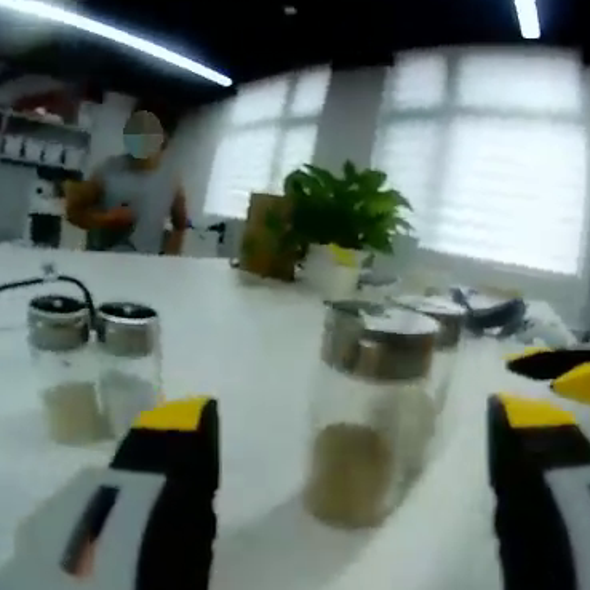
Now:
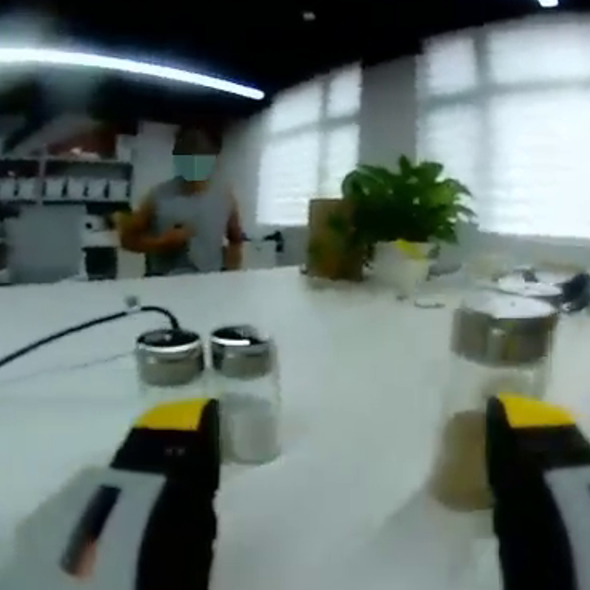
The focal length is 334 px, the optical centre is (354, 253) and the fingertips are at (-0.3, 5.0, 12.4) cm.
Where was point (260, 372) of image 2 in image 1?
[143, 352]
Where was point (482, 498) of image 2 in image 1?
[350, 514]
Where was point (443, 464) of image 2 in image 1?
[315, 476]
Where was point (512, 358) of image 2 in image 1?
[384, 375]
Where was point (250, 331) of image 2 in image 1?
[141, 310]
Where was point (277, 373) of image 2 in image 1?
[159, 353]
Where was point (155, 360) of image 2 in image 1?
[43, 324]
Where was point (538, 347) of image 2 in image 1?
[415, 367]
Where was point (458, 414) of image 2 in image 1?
[330, 427]
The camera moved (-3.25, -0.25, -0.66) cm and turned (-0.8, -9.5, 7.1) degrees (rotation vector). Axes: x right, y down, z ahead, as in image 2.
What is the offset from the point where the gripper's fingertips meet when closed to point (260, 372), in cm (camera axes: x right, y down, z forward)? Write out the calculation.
Same point in image 1: (143, 352)
Lens distortion: too large to triangulate
Depth ≈ 18.5 cm
Right of the camera ≈ -5.7 cm
Down from the camera ≈ 7.2 cm
Offset = (right, down, depth) − fingertips = (-5.7, 7.2, 18.5) − (-0.3, 5.0, 12.4) = (-5.4, 2.2, 6.1) cm
Would the fingertips close on that exact spot? no
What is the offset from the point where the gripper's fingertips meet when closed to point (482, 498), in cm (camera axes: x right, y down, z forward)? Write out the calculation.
Same point in image 1: (350, 514)
Lens distortion: too large to triangulate
Depth ≈ 14.0 cm
Right of the camera ≈ 7.2 cm
Down from the camera ≈ 13.8 cm
Offset = (right, down, depth) − fingertips = (7.2, 13.8, 14.0) − (-0.3, 5.0, 12.4) = (7.5, 8.8, 1.6) cm
Would the fingertips close on that exact spot? no
